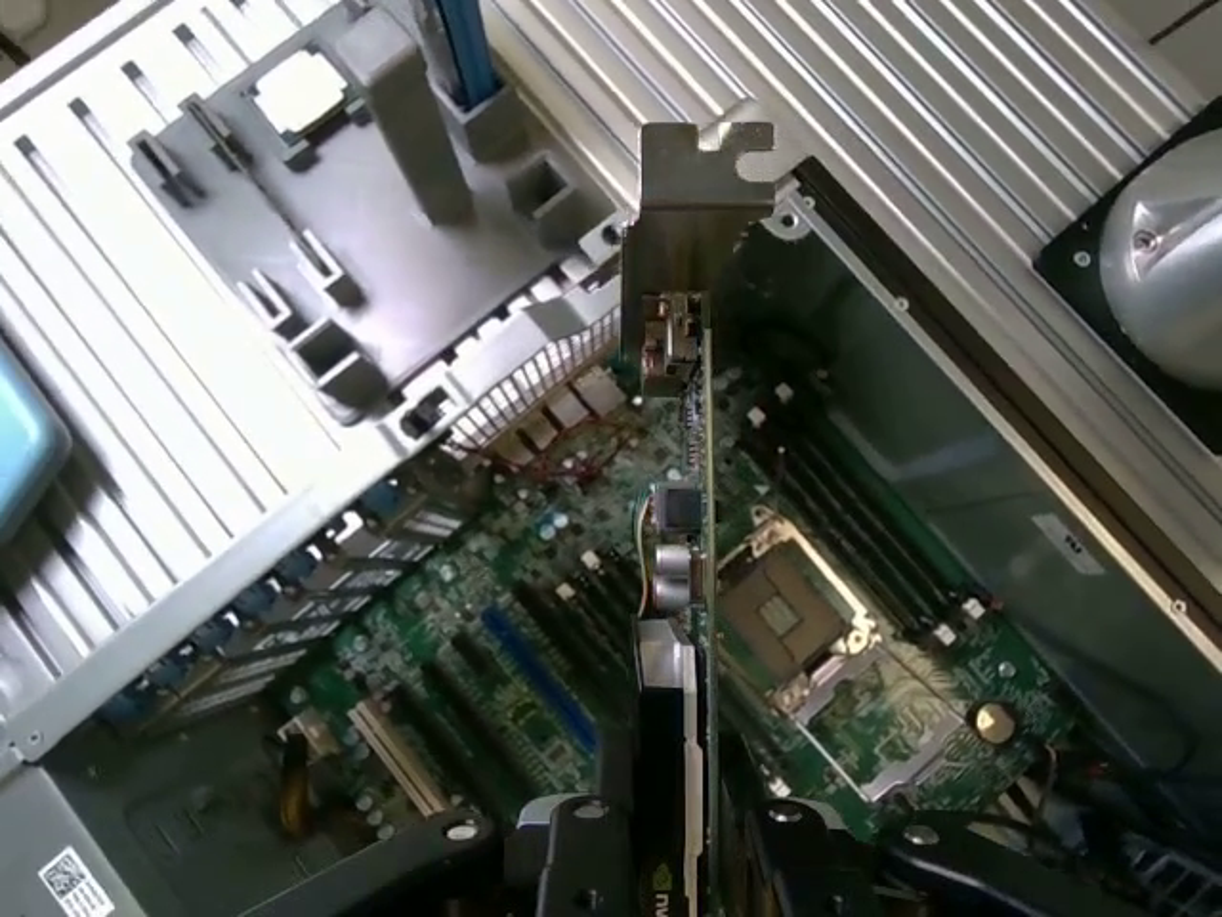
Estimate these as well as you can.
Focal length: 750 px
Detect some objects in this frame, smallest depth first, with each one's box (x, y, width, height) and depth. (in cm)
1. blue plastic object: [99, 686, 56, 40], 27.7 cm
2. blue plastic object: [145, 653, 46, 37], 27.9 cm
3. blue plastic object: [191, 615, 46, 40], 28.1 cm
4. blue plastic object: [231, 583, 46, 38], 28.2 cm
5. blue plastic object: [275, 548, 44, 37], 28.4 cm
6. blue plastic object: [359, 481, 46, 41], 28.9 cm
7. blue plastic object: [432, 0, 68, 109], 38.0 cm
8. blue plastic object: [481, 606, 115, 147], 39.2 cm
9. green motherboard: [281, 371, 790, 466], 39.6 cm
10. gray plastic panel: [134, 8, 473, 414], 44.4 cm

